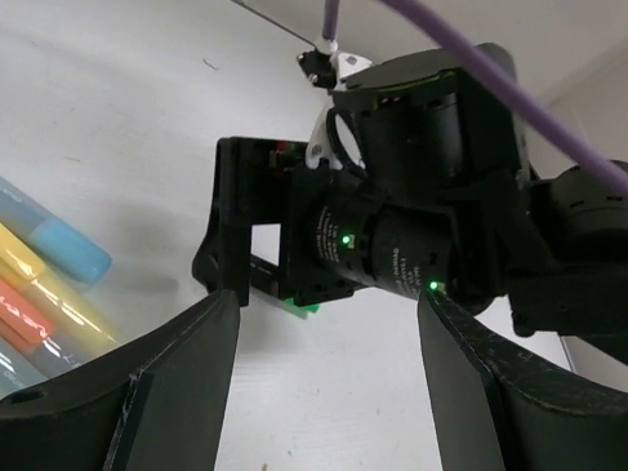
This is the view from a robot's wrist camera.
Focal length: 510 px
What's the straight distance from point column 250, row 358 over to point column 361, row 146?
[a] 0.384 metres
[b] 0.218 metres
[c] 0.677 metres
b
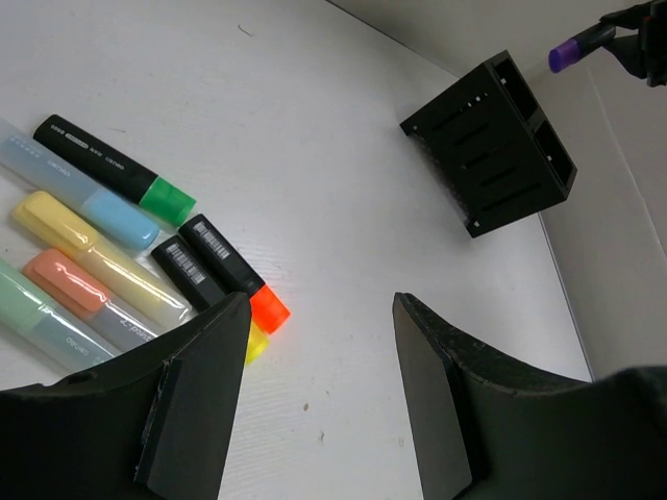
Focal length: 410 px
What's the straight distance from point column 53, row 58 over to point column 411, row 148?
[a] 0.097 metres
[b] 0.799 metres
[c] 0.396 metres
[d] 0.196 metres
c
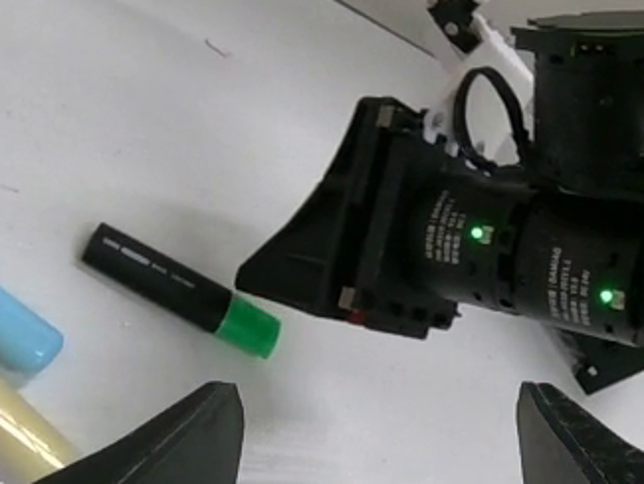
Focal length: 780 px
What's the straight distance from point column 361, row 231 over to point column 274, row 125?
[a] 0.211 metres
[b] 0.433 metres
a
